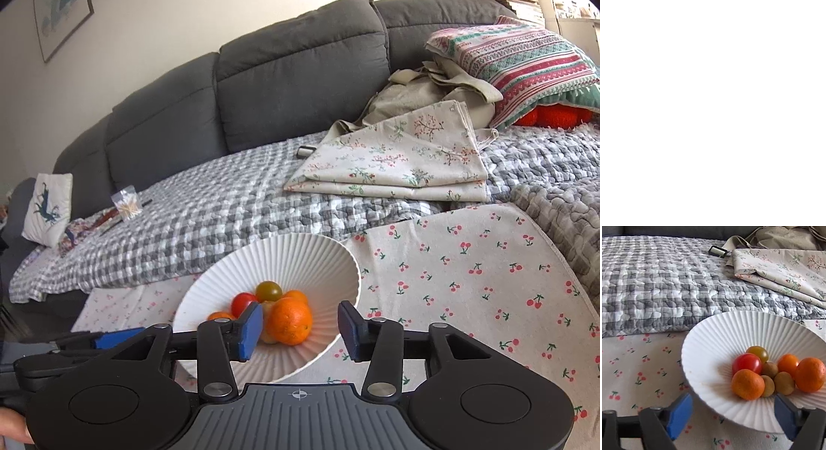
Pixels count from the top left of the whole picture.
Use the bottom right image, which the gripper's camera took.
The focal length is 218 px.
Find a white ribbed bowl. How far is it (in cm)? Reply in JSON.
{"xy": [713, 337], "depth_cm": 30.1}
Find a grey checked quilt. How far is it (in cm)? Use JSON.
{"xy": [620, 282], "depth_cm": 32.7}
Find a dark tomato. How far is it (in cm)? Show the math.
Location: (757, 353)
Edge pixels: (750, 347), (768, 359)
Size in the image = sqrt((768 - 750)**2 + (359 - 347)**2) = 22 px
Real size ~ 3.0 cm
Distance = focal length * real size / size in the image = 218 * 3.0 / 22 = 29.7 cm
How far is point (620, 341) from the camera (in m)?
0.30
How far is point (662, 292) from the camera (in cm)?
33.8
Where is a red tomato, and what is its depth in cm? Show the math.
Location: (746, 363)
Edge pixels: (732, 364), (762, 363)
Size in the image = sqrt((762 - 732)**2 + (364 - 363)**2) = 30 px
Real size ~ 3.7 cm
Distance = focal length * real size / size in the image = 218 * 3.7 / 30 = 26.9 cm
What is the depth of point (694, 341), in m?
0.28
